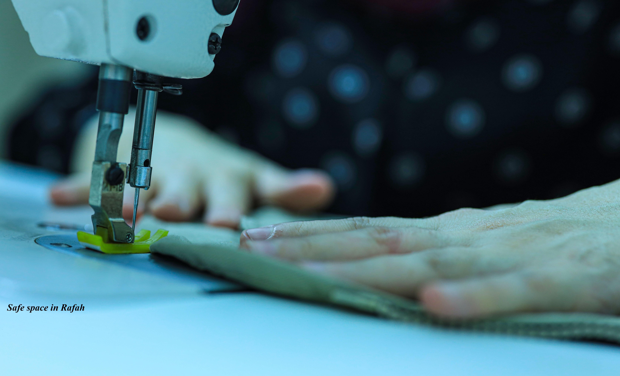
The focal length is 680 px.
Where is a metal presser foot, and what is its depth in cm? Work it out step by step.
Position in the image: (115, 170)
Endpoints: (115, 252), (120, 66)
Size in the image = √((120 − 115)² + (252 − 66)²) = 186 px
True size ≈ 5.6 cm
Depth = focal length × true size ÷ size in the image = 680 × 5.6 ÷ 186 = 20.5 cm
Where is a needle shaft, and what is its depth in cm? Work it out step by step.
Position in the image: (135, 208)
Endpoints: (132, 231), (137, 187)
Size in the image = √((137 − 132)² + (231 − 187)²) = 44 px
True size ≈ 1.4 cm
Depth = focal length × true size ÷ size in the image = 680 × 1.4 ÷ 44 = 21.6 cm
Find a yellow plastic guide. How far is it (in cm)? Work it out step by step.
Position in the image: (119, 247)
Endpoints: (79, 242), (167, 234)
Size in the image = √((167 − 79)² + (242 − 234)²) = 88 px
True size ≈ 2.8 cm
Depth = focal length × true size ÷ size in the image = 680 × 2.8 ÷ 88 = 21.6 cm
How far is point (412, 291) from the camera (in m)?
0.17
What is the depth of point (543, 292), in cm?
16.7
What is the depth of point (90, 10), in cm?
19.6
